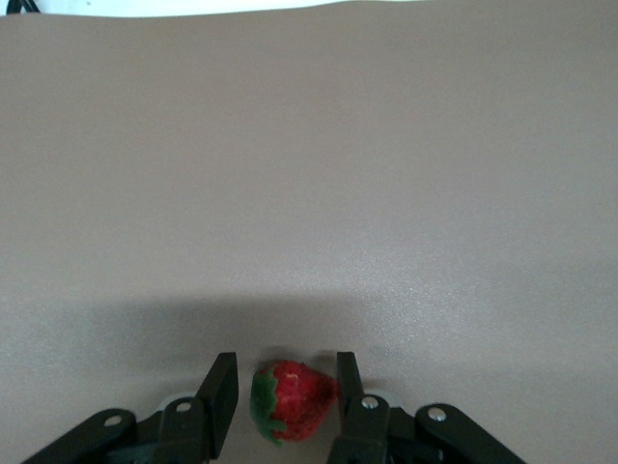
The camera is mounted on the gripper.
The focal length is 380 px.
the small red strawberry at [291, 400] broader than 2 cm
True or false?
true
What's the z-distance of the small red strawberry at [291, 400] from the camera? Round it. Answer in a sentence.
The photo places the small red strawberry at [291, 400] at a depth of 14 cm.
